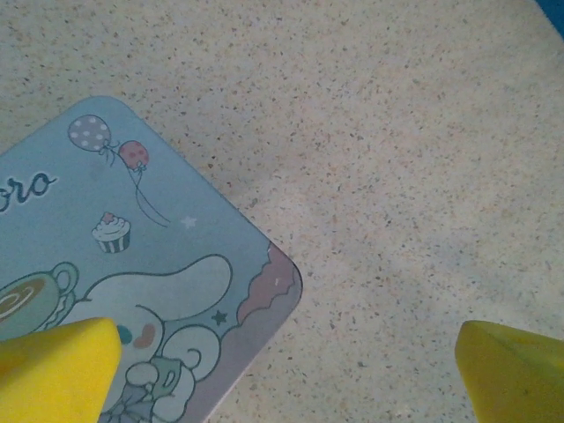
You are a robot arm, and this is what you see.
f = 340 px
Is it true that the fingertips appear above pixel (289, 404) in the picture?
Yes.
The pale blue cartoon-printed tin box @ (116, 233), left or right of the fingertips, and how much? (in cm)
Left by 6.8 centimeters.
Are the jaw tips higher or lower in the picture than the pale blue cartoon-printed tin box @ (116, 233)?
Lower.
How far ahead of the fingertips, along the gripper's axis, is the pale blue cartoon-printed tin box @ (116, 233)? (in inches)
1.9 inches.
